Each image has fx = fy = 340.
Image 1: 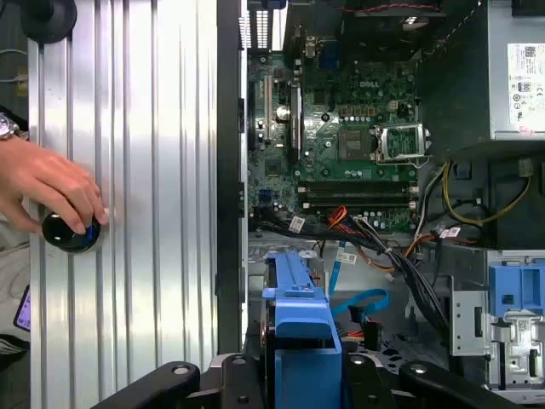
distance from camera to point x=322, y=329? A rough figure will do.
About 11 centimeters from the camera.
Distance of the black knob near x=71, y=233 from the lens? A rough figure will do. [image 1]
Estimated at 42 centimeters.
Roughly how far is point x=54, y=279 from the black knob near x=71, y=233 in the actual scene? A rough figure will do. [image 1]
About 10 centimeters apart.
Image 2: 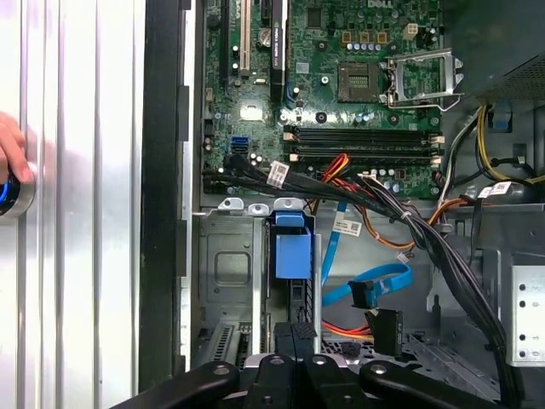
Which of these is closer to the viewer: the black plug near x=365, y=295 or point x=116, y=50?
It looks like the black plug near x=365, y=295 is nearer.
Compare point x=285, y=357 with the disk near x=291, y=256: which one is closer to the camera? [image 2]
Looks like point x=285, y=357.
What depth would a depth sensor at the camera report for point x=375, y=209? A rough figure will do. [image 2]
Maybe 29 centimeters.
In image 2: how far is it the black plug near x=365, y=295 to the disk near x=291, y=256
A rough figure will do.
The distance is about 5 centimeters.
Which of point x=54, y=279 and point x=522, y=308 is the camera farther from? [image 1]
Point x=54, y=279 is the more distant one.
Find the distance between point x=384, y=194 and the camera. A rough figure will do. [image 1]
Its depth is about 45 centimeters.
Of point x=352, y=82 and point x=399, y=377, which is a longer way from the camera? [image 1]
Probably point x=352, y=82.
